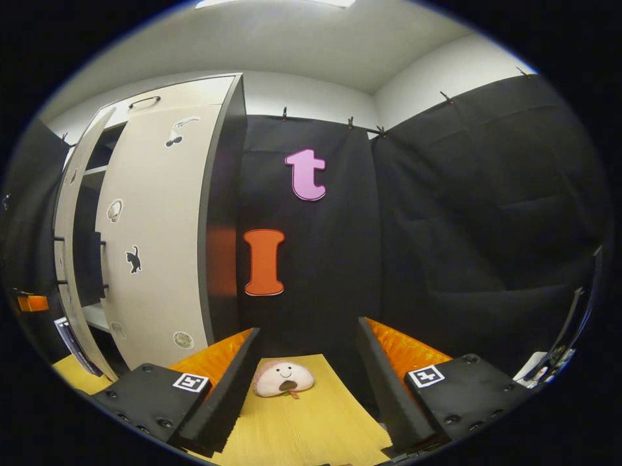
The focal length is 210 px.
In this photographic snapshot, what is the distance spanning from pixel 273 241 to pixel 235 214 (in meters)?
0.221

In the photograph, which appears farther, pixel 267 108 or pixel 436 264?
pixel 267 108

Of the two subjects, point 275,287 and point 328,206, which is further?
point 328,206

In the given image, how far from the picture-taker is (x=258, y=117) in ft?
3.106

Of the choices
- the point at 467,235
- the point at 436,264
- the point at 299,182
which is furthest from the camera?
the point at 299,182

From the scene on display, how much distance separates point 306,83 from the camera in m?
1.719

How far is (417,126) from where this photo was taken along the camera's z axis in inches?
33.56

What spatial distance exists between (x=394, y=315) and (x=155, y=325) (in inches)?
39.44

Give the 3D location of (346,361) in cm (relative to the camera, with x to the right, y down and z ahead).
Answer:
(20.0, 78.7, 90.1)

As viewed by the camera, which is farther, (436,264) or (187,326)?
(436,264)

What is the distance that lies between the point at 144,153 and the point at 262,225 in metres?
0.576

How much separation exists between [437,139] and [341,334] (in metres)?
1.178

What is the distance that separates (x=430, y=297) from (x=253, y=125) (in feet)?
4.240

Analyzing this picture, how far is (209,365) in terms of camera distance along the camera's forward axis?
79mm

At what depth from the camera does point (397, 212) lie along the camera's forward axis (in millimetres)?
977

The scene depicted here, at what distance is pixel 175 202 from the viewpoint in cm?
32.9

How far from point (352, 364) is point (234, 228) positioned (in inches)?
39.96

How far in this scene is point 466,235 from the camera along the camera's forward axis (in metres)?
0.660

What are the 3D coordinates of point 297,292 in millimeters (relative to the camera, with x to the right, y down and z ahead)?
(-56, 291, 857)

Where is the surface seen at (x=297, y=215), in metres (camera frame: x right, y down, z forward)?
(-0.060, -0.088, 0.895)

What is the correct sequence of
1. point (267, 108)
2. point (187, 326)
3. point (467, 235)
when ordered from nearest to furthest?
point (187, 326) → point (467, 235) → point (267, 108)

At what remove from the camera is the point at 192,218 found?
0.341 meters

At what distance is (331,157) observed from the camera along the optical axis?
1.016m
